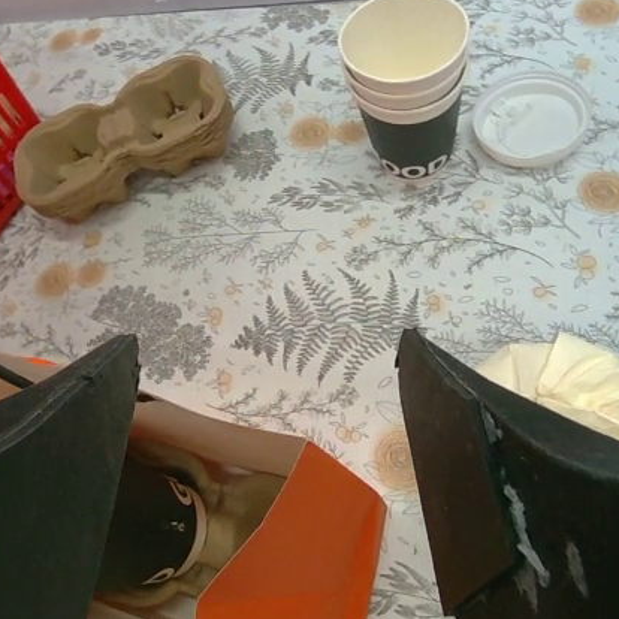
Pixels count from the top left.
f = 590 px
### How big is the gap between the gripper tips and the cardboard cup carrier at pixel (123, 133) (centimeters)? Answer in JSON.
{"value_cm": 44.4}

